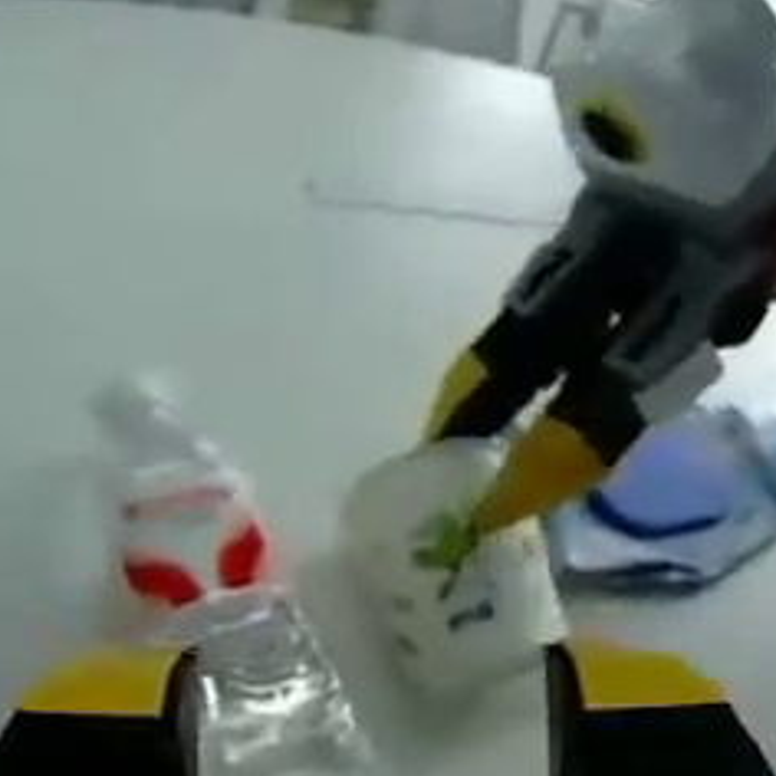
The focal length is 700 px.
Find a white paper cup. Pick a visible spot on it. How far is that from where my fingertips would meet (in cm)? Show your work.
Where the fingertips would meet: at (339, 628), depth ~ 12.4 cm
White paper cup: at (471, 623), depth ~ 22.2 cm
Ahead = object depth - fingertip depth = 22.2 - 12.4 = 9.8 cm
Right of the fingertips ~ 4.3 cm
Down from the fingertips ~ 3.9 cm
Straight-line distance = sqrt(ahead**2 + right**2 + down**2) = sqrt(9.8**2 + 4.3**2 + 3.9**2) = 11.4 cm
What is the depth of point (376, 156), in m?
0.63
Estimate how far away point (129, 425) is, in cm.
25.1
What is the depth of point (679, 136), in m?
0.19
